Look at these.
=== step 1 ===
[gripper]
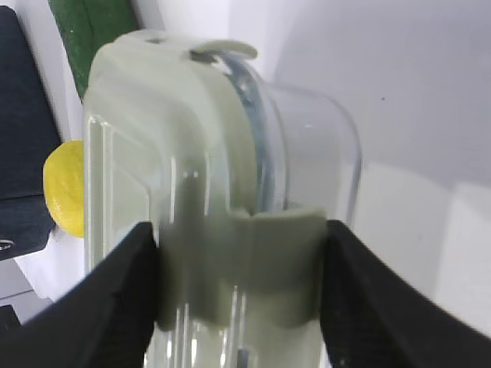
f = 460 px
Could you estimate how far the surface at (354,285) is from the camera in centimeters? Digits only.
9.3
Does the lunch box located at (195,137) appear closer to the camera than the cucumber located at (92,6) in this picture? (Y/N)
Y
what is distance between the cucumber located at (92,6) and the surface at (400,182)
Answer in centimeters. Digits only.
18.7
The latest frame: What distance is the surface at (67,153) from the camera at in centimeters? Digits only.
30.6
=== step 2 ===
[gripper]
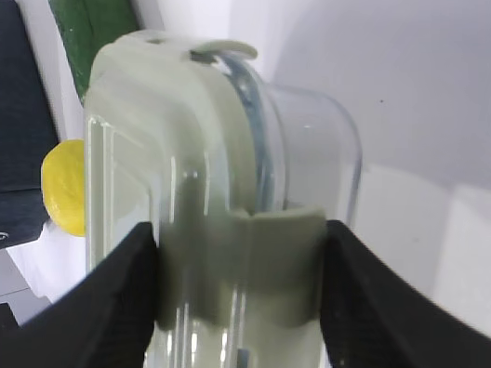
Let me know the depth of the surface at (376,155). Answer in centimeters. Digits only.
15.2
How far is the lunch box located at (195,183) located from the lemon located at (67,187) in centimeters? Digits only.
22.9
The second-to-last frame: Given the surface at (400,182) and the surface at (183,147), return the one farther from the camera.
surface at (400,182)
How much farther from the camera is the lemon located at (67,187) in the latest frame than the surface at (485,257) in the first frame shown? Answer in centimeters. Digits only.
16.8
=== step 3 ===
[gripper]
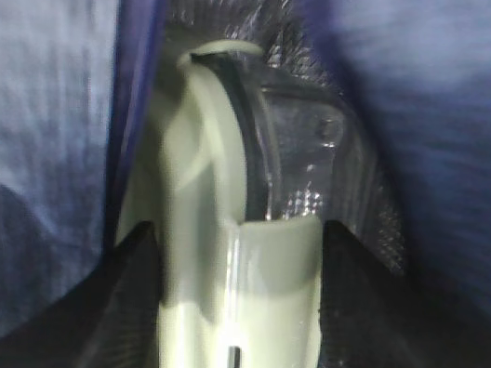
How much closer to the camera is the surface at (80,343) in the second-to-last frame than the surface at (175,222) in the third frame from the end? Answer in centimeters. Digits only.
2.8
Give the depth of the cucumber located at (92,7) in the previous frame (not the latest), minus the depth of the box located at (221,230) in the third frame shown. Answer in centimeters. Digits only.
14.8
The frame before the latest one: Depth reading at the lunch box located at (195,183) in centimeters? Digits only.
9.4
